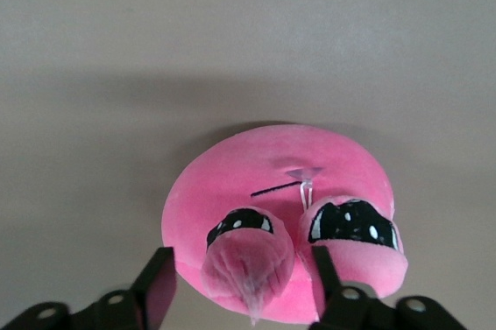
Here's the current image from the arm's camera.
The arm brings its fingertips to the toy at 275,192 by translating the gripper 1.9 centimetres to the right, 1.5 centimetres up and 6.8 centimetres forward.
